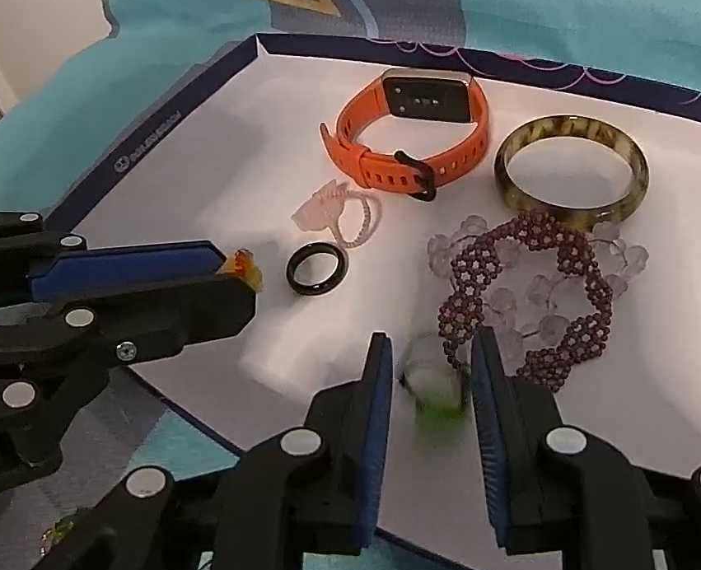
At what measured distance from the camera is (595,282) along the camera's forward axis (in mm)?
141

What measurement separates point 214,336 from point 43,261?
0.189 ft

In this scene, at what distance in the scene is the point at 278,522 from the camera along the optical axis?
68 mm

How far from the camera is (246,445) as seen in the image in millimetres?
153

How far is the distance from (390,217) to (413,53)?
0.292 ft

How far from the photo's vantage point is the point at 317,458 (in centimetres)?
8.1

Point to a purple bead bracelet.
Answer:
(533, 296)

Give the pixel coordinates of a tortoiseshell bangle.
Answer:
[574,169]

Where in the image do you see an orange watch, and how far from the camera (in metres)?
[409,132], 0.221 metres

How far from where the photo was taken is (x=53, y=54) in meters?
0.74

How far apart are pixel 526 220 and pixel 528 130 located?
0.193 ft

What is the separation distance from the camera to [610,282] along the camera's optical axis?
0.14 meters

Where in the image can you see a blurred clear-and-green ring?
(436, 387)

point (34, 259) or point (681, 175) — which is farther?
point (681, 175)

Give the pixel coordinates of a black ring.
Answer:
[316, 272]

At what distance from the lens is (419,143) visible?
0.21 metres

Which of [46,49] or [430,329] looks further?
[46,49]

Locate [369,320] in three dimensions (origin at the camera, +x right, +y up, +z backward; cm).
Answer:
(0.6, -1.2, -16.9)

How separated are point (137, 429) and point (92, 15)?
25.04 inches

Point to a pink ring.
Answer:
(343,214)

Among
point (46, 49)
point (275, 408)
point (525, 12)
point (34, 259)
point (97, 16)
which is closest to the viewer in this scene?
point (34, 259)

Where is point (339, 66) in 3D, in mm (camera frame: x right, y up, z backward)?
(-8, 115, -249)

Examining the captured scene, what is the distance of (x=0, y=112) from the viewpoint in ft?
3.64
